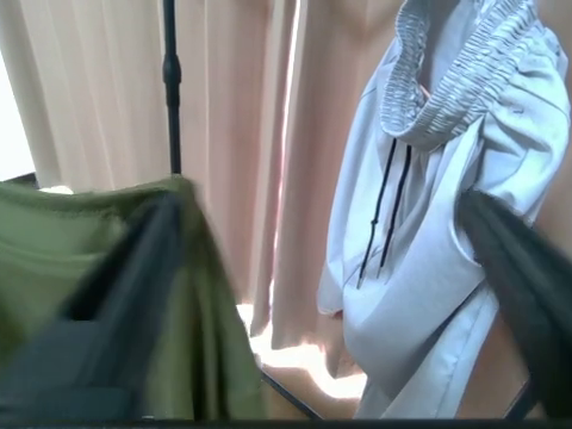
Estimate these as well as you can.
Query: need distance the spot at (448, 113) to the spot at (350, 392)
A: 1.537 m
B: 0.955 m
C: 0.593 m
Result: B: 0.955 m
Query: Could you check which is nearer to the camera, the spot at (350, 392) or the spot at (448, 113)?
A: the spot at (448, 113)
B: the spot at (350, 392)
Result: A: the spot at (448, 113)
Query: Please tell me the depth of the spot at (375, 274) as seen from the camera.
A: 1.013 m
B: 1.453 m
C: 0.492 m
D: 0.706 m
Result: C: 0.492 m
Query: Need depth of the spot at (341, 410) from the camera.
A: 1.036 m
B: 2.175 m
Result: A: 1.036 m
